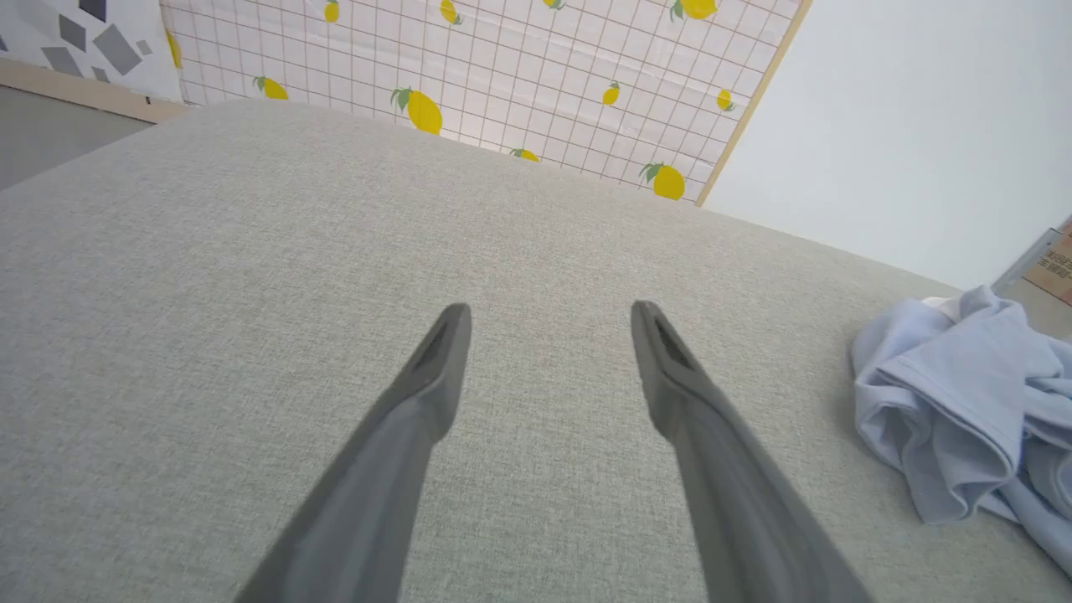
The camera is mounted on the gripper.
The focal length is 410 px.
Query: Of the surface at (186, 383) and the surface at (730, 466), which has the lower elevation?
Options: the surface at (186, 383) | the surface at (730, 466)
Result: the surface at (186, 383)
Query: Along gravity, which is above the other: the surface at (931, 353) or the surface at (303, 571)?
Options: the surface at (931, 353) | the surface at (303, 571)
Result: the surface at (303, 571)
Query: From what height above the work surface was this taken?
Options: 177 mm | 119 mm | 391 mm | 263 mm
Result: 177 mm
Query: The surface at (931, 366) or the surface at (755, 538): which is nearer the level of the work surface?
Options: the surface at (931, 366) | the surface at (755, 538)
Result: the surface at (931, 366)
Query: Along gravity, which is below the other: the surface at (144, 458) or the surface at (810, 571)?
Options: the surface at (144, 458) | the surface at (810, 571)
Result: the surface at (144, 458)
